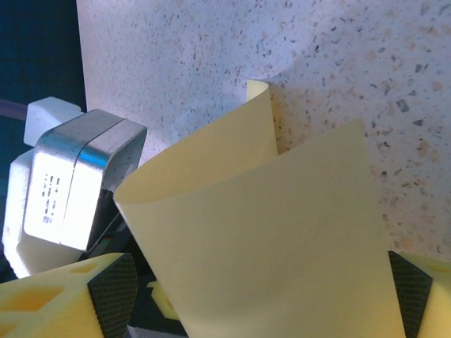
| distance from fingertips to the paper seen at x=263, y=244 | 3.5 cm. |
